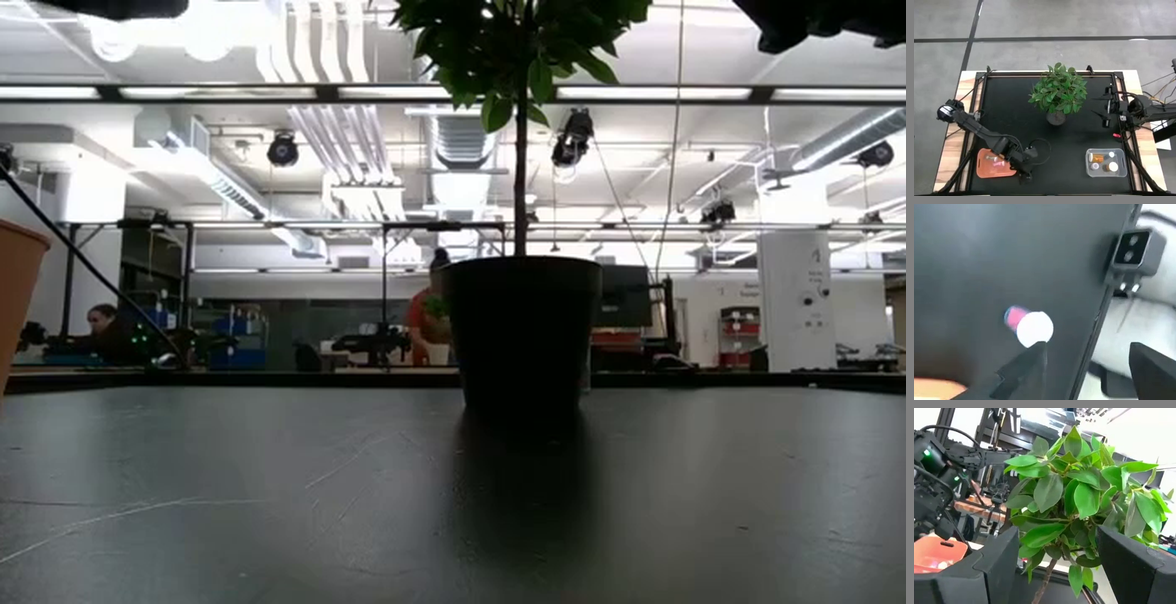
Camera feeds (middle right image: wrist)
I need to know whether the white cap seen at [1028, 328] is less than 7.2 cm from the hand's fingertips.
No

